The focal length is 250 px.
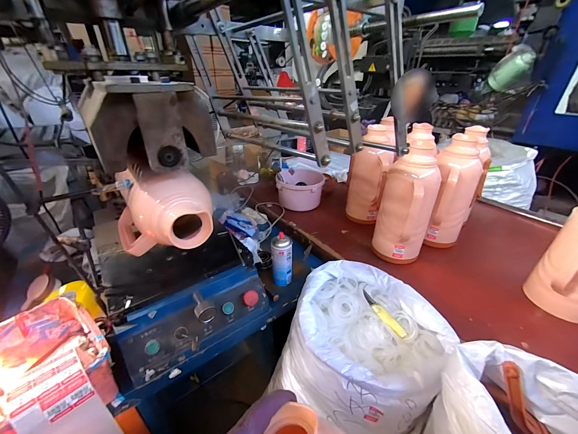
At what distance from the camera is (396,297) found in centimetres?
65.6

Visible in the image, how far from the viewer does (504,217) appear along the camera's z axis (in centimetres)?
100.1

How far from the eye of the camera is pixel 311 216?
40.43 inches

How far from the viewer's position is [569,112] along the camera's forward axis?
1314 mm

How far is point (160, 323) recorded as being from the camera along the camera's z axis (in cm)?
53.9

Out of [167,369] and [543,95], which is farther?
[543,95]

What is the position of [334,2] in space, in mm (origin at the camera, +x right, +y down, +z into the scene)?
(65, -305, 360)

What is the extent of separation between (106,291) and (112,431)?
249 mm

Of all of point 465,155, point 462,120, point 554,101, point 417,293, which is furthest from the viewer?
point 462,120

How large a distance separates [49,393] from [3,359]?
0.184m

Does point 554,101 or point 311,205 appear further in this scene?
point 554,101

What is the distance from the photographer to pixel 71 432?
39.9 centimetres

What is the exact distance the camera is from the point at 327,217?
1.015 metres

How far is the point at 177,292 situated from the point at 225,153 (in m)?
1.289

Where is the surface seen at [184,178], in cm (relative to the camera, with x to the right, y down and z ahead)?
(-19.6, -7.2, 47.7)

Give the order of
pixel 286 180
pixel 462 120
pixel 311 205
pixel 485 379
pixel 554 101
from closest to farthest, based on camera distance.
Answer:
pixel 485 379
pixel 311 205
pixel 286 180
pixel 554 101
pixel 462 120

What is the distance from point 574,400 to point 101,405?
761mm

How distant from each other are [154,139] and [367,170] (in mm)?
696

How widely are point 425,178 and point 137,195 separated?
66.3 centimetres

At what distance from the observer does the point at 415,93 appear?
132.8 cm

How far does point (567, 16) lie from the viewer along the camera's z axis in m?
1.117

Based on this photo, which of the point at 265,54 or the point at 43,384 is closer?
the point at 43,384

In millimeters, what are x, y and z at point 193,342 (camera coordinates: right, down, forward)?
(-212, 278, 564)
